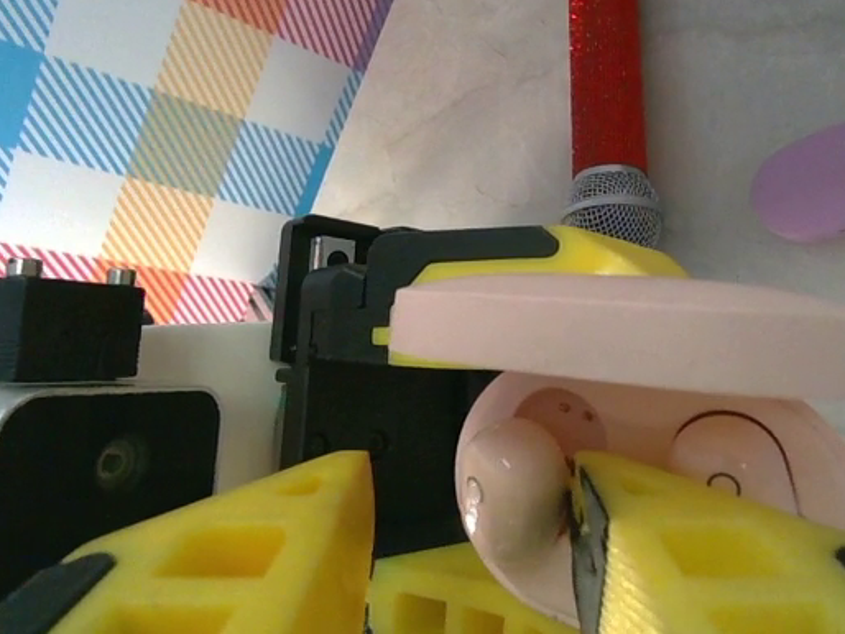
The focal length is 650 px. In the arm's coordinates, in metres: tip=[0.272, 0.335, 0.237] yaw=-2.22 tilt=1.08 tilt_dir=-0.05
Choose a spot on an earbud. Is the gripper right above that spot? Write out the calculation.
Earbud: at (512, 465)
Going straight down, the gripper lands at: (495, 485)
Error right in the image ≈ 0.002 m
Error up in the image ≈ 0.003 m
Image right, in the arm's axes = (cos(yaw), sin(yaw)) = (cos(-2.22), sin(-2.22)) = (-0.605, -0.797)
Image up, in the arm's axes = (-sin(yaw), cos(yaw)) = (0.797, -0.605)
Move = error right * image right + error up * image up = 0.002 * (-0.605, -0.797) + 0.003 * (0.797, -0.605) = (0.001, -0.003) m
Target = tip + move = (0.272, 0.335) + (0.001, -0.003) = (0.273, 0.332) m
Length of the move = sqrt(0.001^2 + (-0.003)^2) = 0.003 m
Lined up (within 0.02 m)? 0.003 < 0.02, so yes
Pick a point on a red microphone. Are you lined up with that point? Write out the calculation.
Red microphone: at (614, 202)
Going straight down, the gripper lands at: (495, 485)
Error right in the image ≈ -0.088 m (as if seen from straight overhead; perspective puts the point's pixel right of the landing spot)
Error up in the image ≈ 0.127 m
Image right, in the arm's axes = (cos(yaw), sin(yaw)) = (cos(-2.22), sin(-2.22)) = (-0.605, -0.797)
Image up, in the arm's axes = (-sin(yaw), cos(yaw)) = (0.797, -0.605)
Move = error right * image right + error up * image up = -0.088 * (-0.605, -0.797) + 0.127 * (0.797, -0.605) = (0.154, -0.007) m
Target = tip + move = (0.272, 0.335) + (0.154, -0.007) = (0.426, 0.328) m
Length of the move = sqrt(0.154^2 + (-0.007)^2) = 0.154 m
Lined up (within 0.02 m)? 0.154 >= 0.02, so no
